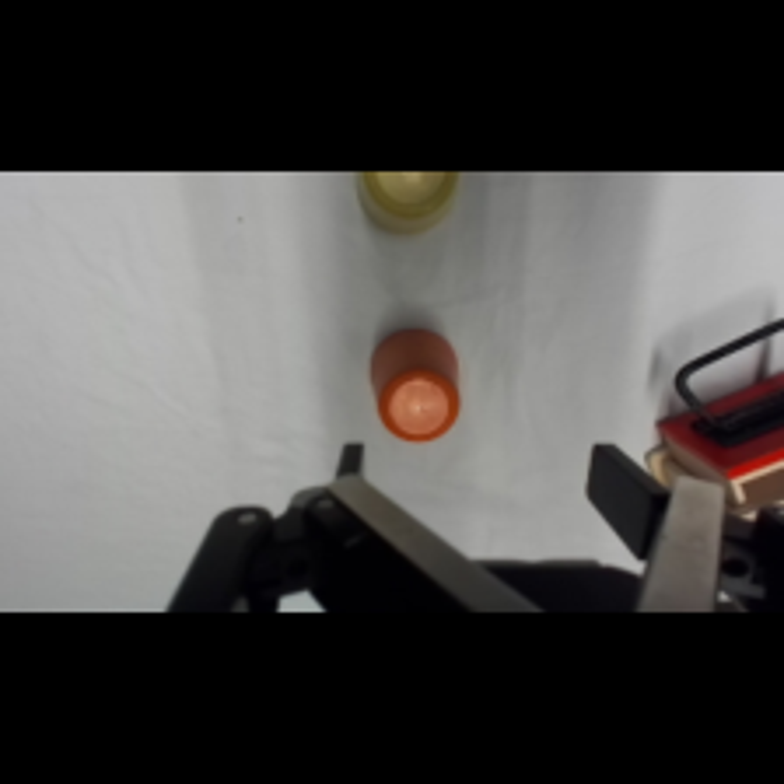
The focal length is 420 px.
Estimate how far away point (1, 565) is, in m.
0.449
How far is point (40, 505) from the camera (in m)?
0.422
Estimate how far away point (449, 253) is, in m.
0.339
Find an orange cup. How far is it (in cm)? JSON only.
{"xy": [414, 372], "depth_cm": 29.3}
